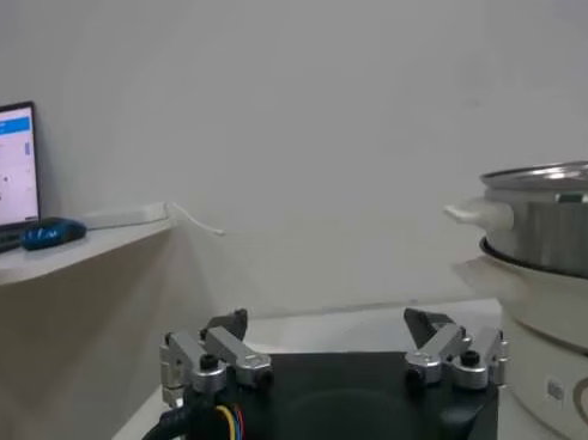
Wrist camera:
Input: What's the 3D distance pixel (187, 214) to pixel (483, 72)?
a: 54.6 cm b: 25.2 cm c: 118.1 cm d: 255.5 cm
Output: a
Input: I want to know how far pixel (295, 23) is from the camera.
a: 244.7 cm b: 63.3 cm c: 124.5 cm d: 32.2 cm
Output: b
Input: Which object has the greater depth, pixel (400, 46) or pixel (187, 214)?
a: pixel (400, 46) b: pixel (187, 214)
Output: b
Input: Report the depth value at pixel (352, 236).
a: 67.7 cm b: 42.3 cm
Output: a
Input: Tell me the distance from the viewpoint to pixel (247, 269).
a: 71.9 cm b: 142.2 cm
Output: a
Input: Assess if pixel (483, 72) is at a larger distance from the camera than pixel (283, 250).
a: Yes b: No
Output: b
Input: Please give distance of pixel (283, 250) from pixel (400, 46).
a: 38.7 cm b: 23.4 cm
Output: a
